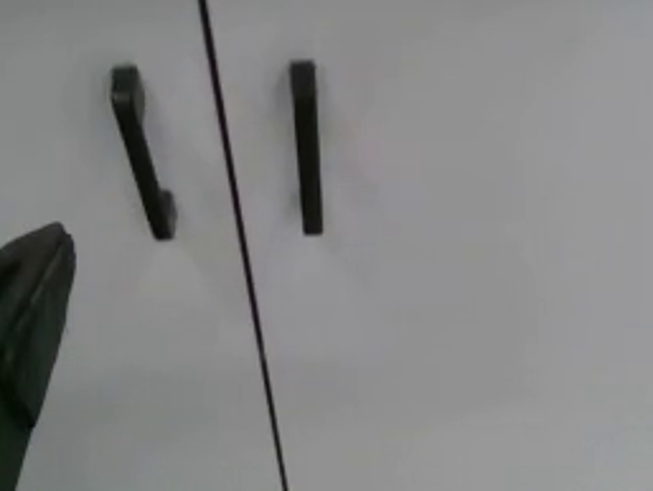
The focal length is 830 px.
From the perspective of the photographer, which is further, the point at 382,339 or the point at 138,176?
the point at 382,339

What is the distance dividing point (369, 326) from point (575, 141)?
0.617ft

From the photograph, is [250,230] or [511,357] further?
[511,357]

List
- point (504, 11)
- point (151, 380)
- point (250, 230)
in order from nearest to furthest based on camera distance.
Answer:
point (504, 11), point (250, 230), point (151, 380)

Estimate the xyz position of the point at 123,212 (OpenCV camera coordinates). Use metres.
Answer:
(-0.107, -0.017, 0.446)

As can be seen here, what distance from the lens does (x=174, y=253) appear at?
47.4 cm

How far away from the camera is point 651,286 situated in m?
0.52

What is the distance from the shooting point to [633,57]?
38.2 centimetres

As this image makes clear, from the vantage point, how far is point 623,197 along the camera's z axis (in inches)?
17.98

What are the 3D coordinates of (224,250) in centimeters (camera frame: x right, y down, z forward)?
(-5.7, 0.4, 47.6)

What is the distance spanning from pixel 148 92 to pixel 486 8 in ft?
0.51

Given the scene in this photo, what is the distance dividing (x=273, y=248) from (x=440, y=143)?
117 mm

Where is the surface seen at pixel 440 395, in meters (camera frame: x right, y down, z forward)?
(0.085, 0.112, 0.617)

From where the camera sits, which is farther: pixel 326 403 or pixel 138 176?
pixel 326 403

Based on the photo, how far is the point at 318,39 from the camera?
0.37 meters

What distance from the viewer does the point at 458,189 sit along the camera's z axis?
1.462 feet

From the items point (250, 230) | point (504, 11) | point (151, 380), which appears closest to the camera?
point (504, 11)

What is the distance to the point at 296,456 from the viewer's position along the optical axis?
2.246 feet

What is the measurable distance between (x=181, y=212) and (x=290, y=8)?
0.458ft

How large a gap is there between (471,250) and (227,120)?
0.17 meters

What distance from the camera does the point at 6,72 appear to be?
373 mm

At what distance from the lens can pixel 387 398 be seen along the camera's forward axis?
0.62 m

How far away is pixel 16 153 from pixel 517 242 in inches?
10.81
